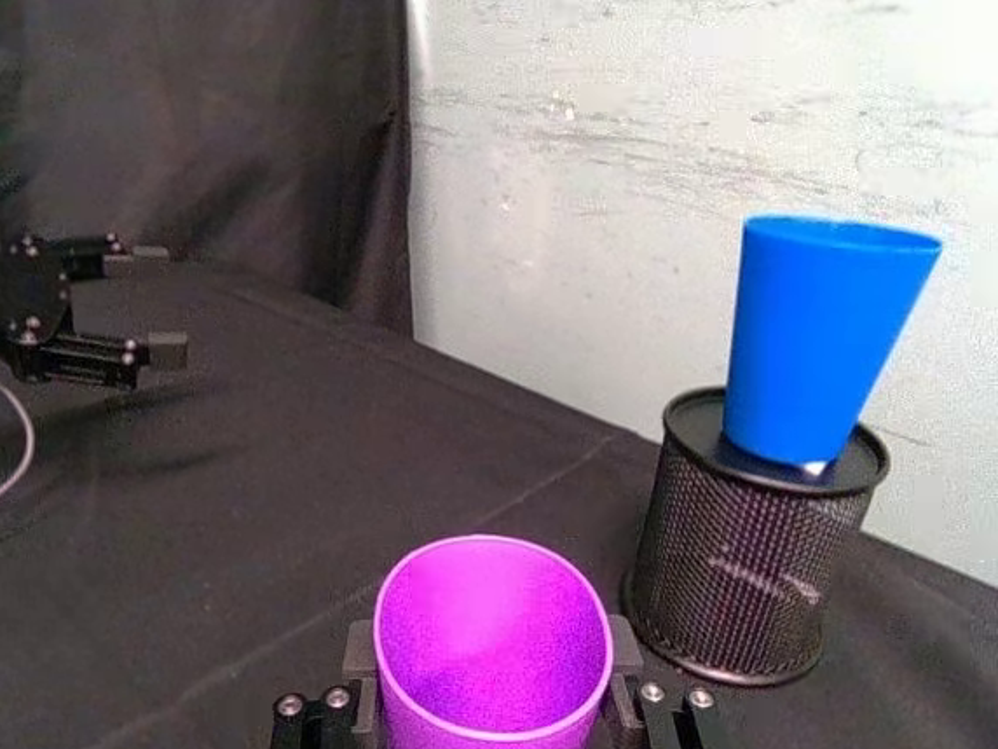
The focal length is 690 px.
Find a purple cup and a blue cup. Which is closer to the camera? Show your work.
Purple cup: at (492, 629), depth ~ 17.3 cm
Blue cup: at (829, 288), depth ~ 21.9 cm
Depths: 17.3 < 21.9
Answer: purple cup
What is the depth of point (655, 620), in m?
0.296
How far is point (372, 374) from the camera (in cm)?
54.8
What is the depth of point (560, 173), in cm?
77.9
